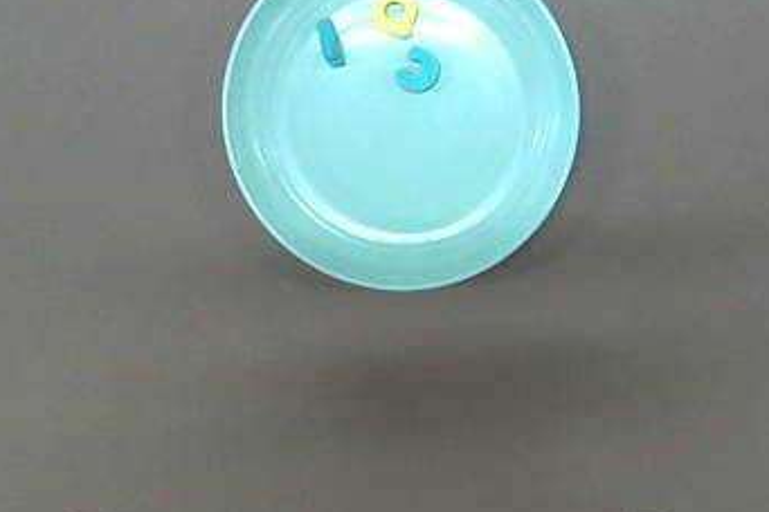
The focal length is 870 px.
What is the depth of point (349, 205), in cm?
50.8
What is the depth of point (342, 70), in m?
0.497
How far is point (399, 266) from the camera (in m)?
0.502
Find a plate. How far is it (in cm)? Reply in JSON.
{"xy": [401, 178], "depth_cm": 50.6}
